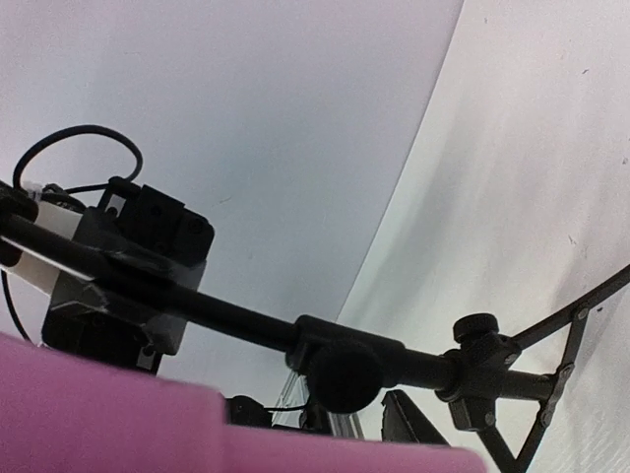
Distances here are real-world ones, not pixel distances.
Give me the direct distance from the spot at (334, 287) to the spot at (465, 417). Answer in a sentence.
The spot at (334, 287) and the spot at (465, 417) are 0.410 m apart.
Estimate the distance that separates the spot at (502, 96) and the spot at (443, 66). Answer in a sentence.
Measured point to point, the spot at (502, 96) and the spot at (443, 66) are 0.187 m apart.
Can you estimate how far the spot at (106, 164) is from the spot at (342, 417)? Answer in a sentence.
The straight-line distance between the spot at (342, 417) and the spot at (106, 164) is 0.476 m.
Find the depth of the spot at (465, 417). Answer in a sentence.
Seen from the camera, the spot at (465, 417) lies at a depth of 0.111 m.
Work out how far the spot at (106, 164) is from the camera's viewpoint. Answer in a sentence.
The camera sees the spot at (106, 164) at a depth of 0.429 m.
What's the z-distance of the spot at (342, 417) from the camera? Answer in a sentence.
In this image, the depth of the spot at (342, 417) is roughly 0.381 m.
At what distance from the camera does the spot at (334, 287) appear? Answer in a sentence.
The spot at (334, 287) has a depth from the camera of 0.520 m.
